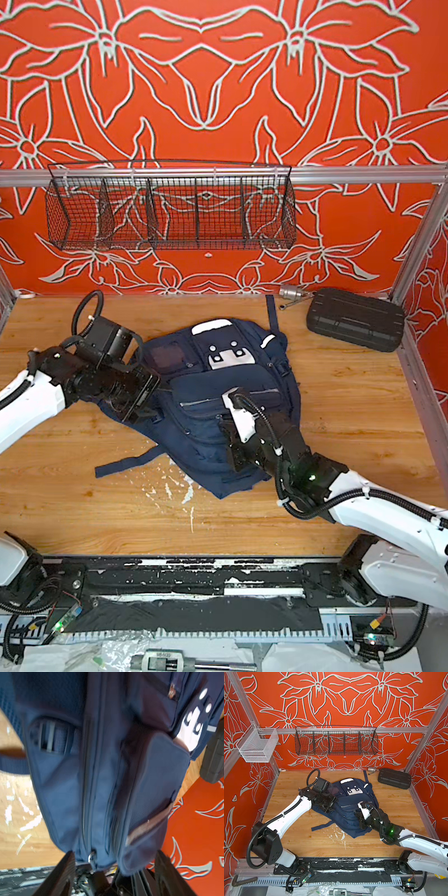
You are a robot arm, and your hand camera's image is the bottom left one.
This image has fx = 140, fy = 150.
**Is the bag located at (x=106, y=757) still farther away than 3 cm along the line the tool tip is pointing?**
Yep.

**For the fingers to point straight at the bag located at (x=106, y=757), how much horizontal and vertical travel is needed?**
0.5 cm to the left and 4.7 cm up.

